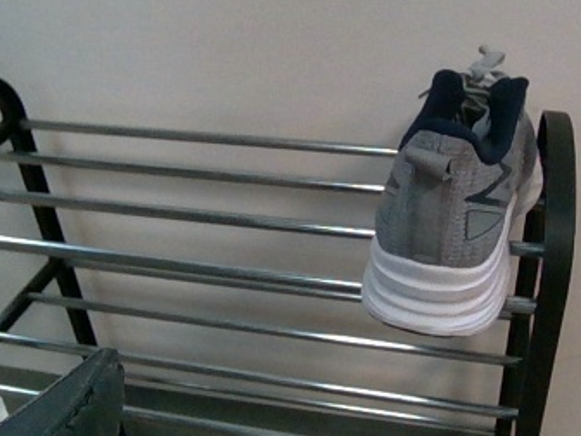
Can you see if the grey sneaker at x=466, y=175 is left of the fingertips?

No.

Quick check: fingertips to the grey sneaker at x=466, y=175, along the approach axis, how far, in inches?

~8.9 in.

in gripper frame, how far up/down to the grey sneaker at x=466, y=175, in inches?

Down: 3.1 in.

